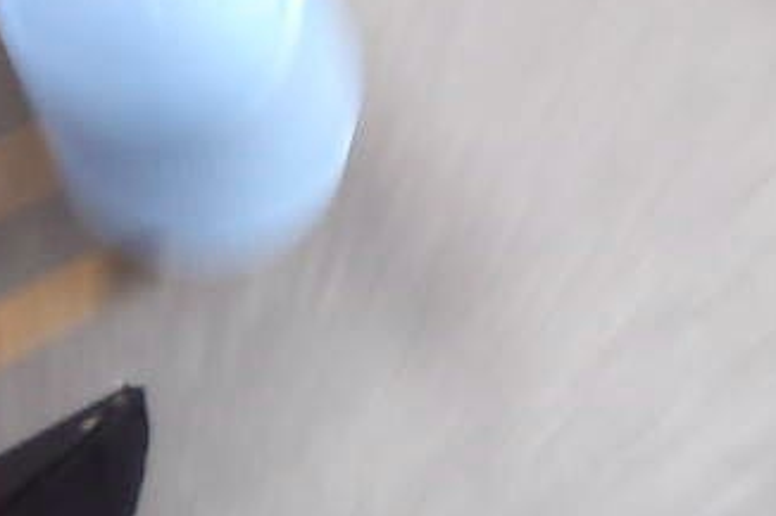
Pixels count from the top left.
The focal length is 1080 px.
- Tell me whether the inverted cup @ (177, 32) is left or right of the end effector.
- Confirmed: left.
